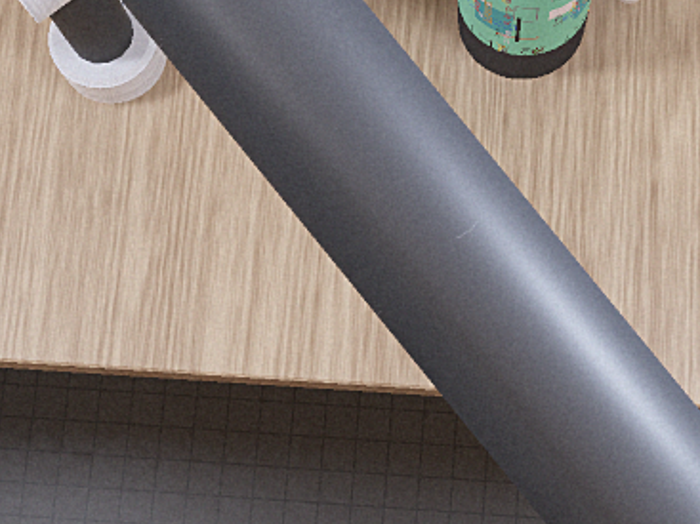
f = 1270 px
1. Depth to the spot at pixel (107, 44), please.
84.4 cm
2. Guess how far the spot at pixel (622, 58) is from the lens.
87.2 cm
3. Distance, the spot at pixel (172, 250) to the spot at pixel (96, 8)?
16.3 cm
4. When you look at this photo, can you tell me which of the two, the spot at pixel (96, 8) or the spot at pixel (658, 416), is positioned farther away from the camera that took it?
the spot at pixel (96, 8)
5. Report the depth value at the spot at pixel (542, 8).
77.2 cm
